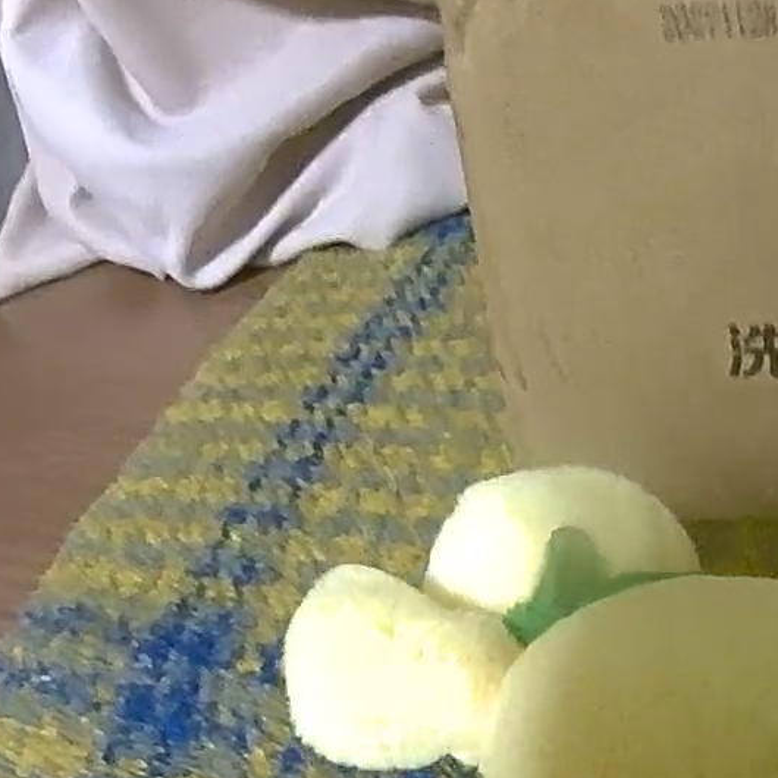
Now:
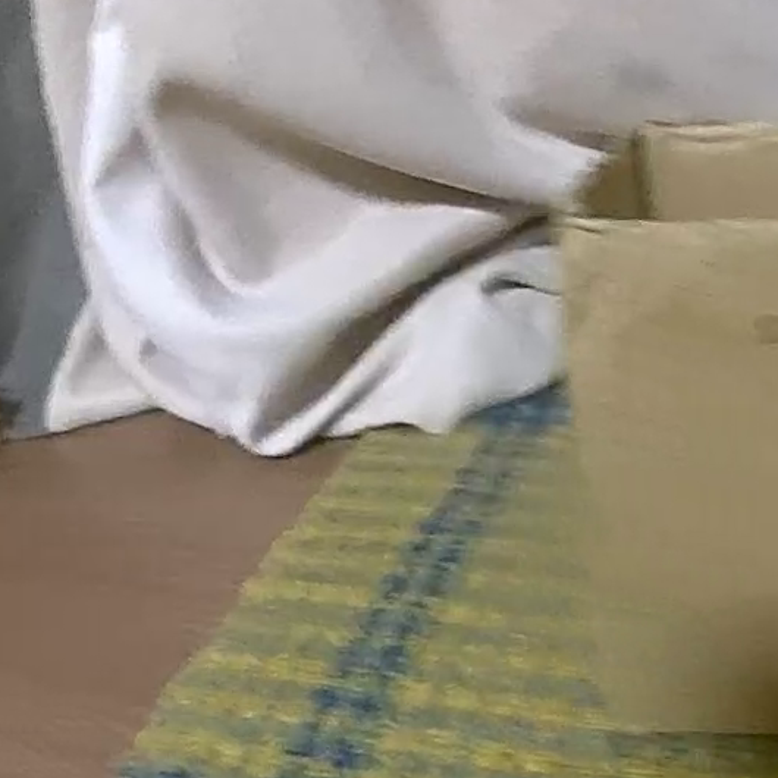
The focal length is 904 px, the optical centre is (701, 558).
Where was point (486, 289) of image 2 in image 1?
[425, 101]
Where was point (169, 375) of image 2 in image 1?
[102, 219]
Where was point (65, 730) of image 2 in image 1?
out of view
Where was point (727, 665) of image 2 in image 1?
[658, 437]
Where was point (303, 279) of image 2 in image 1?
[231, 103]
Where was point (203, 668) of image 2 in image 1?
[113, 498]
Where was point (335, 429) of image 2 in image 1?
[270, 256]
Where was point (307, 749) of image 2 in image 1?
[209, 568]
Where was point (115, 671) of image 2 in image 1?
[30, 515]
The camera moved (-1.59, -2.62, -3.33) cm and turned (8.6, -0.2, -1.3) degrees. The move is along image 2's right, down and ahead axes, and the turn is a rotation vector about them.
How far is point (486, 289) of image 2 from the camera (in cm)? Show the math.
In image 1: (425, 101)
Lens distortion: too large to triangulate
Depth ≈ 44.6 cm
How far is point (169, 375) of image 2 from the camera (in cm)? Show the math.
In image 1: (102, 219)
Lens distortion: too large to triangulate
Depth ≈ 41.9 cm
